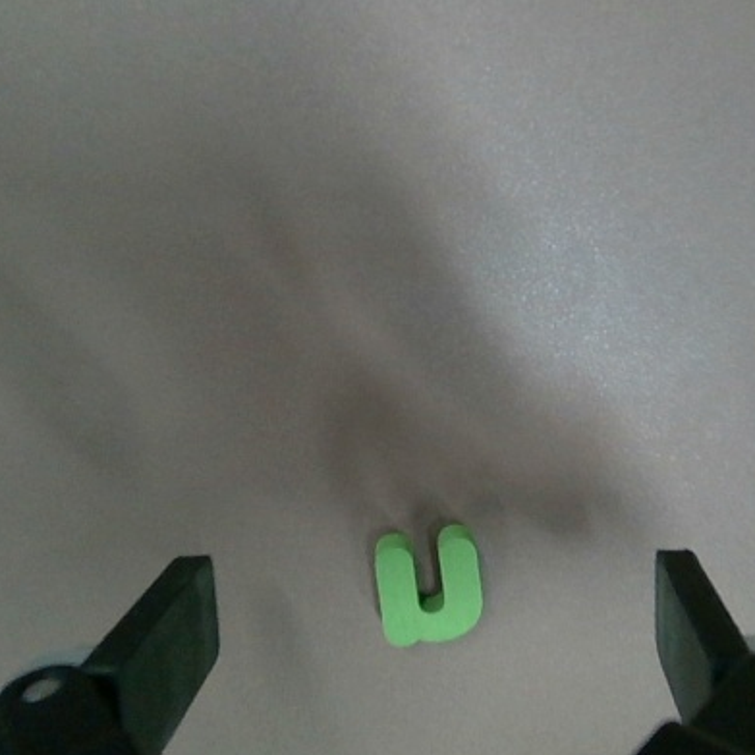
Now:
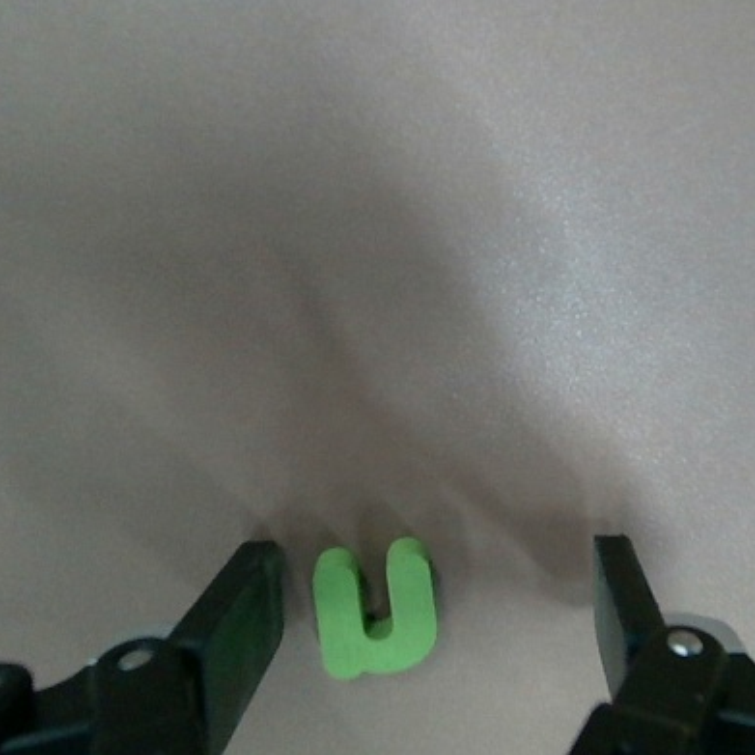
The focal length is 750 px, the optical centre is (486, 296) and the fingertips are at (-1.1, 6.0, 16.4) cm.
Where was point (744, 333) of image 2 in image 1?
[750, 345]
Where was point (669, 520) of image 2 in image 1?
[684, 509]
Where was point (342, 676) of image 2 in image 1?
[400, 644]
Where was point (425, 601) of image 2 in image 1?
[472, 579]
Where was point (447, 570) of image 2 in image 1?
[490, 552]
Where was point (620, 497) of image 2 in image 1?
[640, 489]
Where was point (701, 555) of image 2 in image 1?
[712, 540]
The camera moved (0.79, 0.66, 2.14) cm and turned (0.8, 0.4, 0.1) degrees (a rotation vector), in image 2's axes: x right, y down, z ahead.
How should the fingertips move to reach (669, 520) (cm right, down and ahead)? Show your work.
Same point in image 1: (684, 509)
Lens distortion: small, but the point shifts too little to triangulate reliably
Estimated depth ≈ 15.7 cm
Right of the camera = (x - centre x) · depth / focal length = (669 - 486) · 15.7 / 750 = 3.8 cm
Down from the camera = (y - centre y) · depth / focal length = (520 - 296) · 15.7 / 750 = 4.7 cm
From the fingertips = (right, down, depth) - fingertips = (3.8, 4.7, 15.7) - (-1.1, 6.0, 16.4) = (4.9, -1.3, -0.7) cm
Between the fingers? maybe
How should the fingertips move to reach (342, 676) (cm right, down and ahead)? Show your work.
Same point in image 1: (400, 644)
Lens distortion: small
Corrected for the turn = (400, 644) rotated by (-0.8, -0.4, -0.1) degrees = (395, 657)
Parallax in x = 395 - 342 = 53 px
Pixels from centre = 395 - 486 = -91 px
Depth = (focal length · move right - pixels from centre · move ahead) / parallax = (750 · 0.79 - (-91) · 2.14) / 53 = (592.5 - (-194.74)) / 53 = 787.24 / 53 = 14.9 cm
Right of the camera = (x - centre x) · depth / focal length = (342 - 486) · 14.9 / 750 = -2.9 cm
Down from the camera = (y - centre y) · depth / focal length = (676 - 296) · 14.9 / 750 = 7.5 cm
From the fingertips = (right, down, depth) - fingertips = (-2.9, 7.5, 14.9) - (-1.1, 6.0, 16.4) = (-1.8, 1.5, -1.5) cm
Between the fingers? maybe
